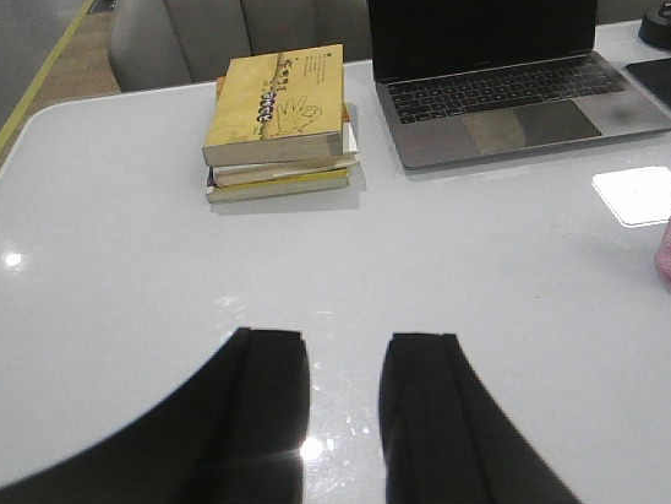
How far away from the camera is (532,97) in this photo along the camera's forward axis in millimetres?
727

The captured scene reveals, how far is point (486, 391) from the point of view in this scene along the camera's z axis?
98mm

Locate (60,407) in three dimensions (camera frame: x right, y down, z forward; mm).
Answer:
(-210, 119, 471)

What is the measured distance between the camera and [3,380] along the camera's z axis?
497 mm

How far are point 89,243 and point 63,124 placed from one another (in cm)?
27.9

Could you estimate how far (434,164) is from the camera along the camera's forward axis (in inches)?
25.47

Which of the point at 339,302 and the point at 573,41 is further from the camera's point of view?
the point at 573,41

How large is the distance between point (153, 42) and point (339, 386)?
785 mm

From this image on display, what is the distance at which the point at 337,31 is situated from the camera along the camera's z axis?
1072 millimetres

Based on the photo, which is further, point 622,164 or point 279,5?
point 279,5

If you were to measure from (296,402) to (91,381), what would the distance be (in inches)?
17.47

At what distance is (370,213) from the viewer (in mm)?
608

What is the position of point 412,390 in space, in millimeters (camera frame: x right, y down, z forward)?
(12, 22, 96)

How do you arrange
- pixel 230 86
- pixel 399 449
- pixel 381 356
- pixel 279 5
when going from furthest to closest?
pixel 279 5, pixel 230 86, pixel 381 356, pixel 399 449

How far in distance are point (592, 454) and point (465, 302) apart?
0.15 metres

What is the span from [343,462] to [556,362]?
17.6cm

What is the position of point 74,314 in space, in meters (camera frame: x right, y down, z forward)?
(-0.233, 0.055, 0.545)

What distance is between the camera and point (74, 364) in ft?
1.65

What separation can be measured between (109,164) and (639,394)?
60.8cm

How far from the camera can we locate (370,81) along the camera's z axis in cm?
82.3

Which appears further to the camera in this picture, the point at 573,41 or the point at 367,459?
the point at 573,41

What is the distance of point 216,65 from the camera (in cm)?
109.9

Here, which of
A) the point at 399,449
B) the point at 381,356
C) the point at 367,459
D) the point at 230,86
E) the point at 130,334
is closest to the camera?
the point at 399,449
